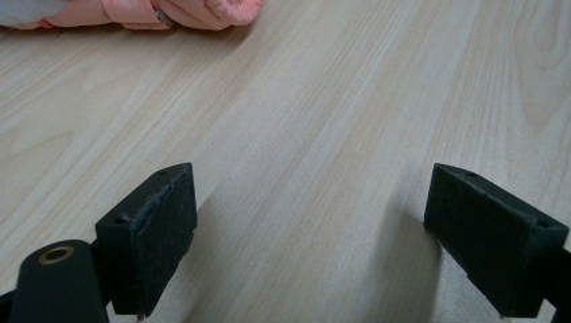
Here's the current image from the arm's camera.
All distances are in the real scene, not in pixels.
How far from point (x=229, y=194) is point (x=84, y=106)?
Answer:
Roughly 7.9 centimetres.
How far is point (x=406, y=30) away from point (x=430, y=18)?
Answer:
Roughly 1.8 centimetres.
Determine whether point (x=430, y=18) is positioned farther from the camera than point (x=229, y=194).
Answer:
Yes.
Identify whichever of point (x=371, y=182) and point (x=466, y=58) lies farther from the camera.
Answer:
Point (x=466, y=58).
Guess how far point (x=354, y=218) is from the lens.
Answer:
Roughly 10.5 centimetres.
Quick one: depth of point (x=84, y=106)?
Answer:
Roughly 12.7 centimetres.
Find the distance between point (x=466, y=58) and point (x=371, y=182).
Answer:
Roughly 8.8 centimetres.
